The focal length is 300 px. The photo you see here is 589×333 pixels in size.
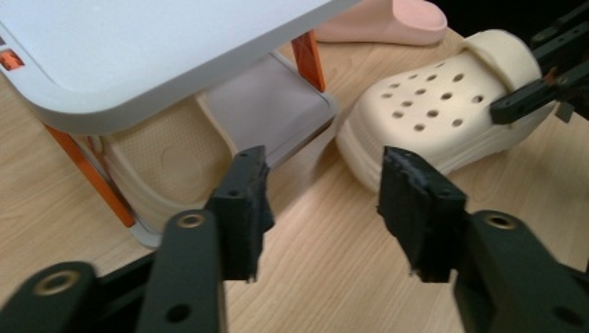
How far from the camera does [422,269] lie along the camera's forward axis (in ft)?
0.263

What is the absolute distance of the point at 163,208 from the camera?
8.12 inches

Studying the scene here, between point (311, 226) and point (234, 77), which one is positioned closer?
point (311, 226)

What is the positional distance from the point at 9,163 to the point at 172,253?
281mm

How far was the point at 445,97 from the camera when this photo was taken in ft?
0.830

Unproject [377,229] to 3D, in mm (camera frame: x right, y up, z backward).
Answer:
(79, -60, -287)

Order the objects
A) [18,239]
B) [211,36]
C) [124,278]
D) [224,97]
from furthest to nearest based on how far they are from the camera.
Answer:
[224,97]
[18,239]
[211,36]
[124,278]

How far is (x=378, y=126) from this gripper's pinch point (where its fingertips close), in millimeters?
135

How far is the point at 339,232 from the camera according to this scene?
278 millimetres

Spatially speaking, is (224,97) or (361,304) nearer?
(361,304)

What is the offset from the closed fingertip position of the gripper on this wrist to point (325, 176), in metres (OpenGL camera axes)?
(0.021, -0.008, -0.193)

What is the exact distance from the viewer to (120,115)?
103 mm

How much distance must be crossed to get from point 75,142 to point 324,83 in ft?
0.795

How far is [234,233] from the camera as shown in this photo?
7.7cm

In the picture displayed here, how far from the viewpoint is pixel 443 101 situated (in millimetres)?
246

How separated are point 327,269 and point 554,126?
405 millimetres

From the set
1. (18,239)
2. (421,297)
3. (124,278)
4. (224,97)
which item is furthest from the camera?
(224,97)

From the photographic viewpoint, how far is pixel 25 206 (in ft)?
0.769

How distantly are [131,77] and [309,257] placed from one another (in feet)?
0.663

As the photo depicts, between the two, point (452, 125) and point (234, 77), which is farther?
point (234, 77)

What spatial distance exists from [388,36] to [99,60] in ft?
1.311

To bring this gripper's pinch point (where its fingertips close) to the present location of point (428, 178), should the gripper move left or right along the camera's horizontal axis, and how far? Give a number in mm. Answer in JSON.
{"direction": "right", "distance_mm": 27}

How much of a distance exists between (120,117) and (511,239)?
0.385 ft

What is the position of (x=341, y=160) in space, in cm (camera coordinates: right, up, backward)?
(4.9, 0.7, -31.8)

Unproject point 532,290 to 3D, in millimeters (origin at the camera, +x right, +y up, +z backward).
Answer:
(40, -21, -51)

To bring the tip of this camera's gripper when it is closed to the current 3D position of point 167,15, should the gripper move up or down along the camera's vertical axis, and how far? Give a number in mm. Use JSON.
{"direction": "up", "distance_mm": 67}

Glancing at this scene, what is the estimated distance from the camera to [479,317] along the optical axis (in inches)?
2.53
